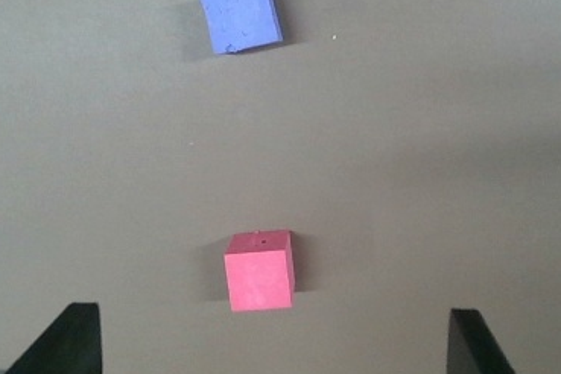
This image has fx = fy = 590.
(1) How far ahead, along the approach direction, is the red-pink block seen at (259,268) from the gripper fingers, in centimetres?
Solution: 40.0 cm
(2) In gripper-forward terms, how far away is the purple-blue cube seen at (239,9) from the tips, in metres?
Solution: 0.391 m
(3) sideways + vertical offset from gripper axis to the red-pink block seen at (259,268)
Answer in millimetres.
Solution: left: 43 mm; down: 119 mm
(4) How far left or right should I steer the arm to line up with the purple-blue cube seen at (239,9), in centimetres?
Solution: left: 5.8 cm
